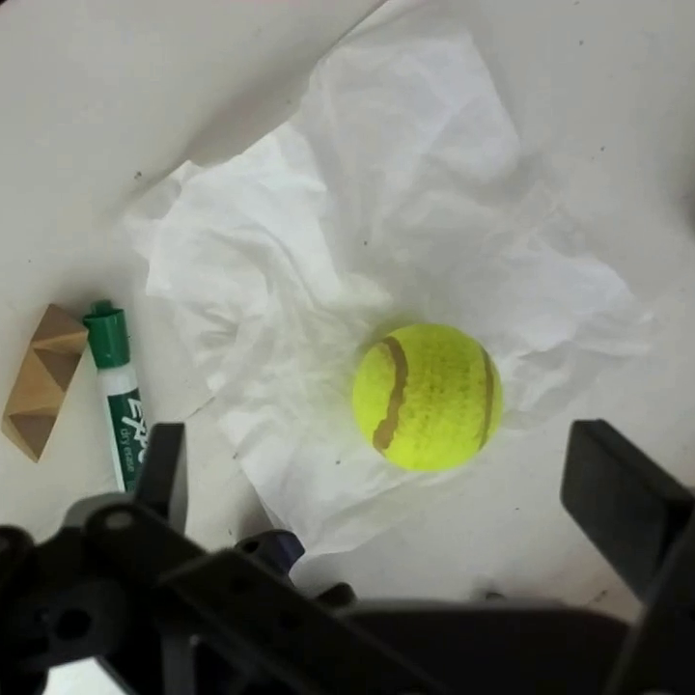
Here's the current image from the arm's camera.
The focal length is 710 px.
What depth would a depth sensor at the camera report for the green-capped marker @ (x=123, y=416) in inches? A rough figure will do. 12 inches
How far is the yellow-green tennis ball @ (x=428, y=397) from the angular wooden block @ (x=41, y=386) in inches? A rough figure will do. 6 inches
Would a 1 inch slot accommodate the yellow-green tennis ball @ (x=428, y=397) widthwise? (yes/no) no
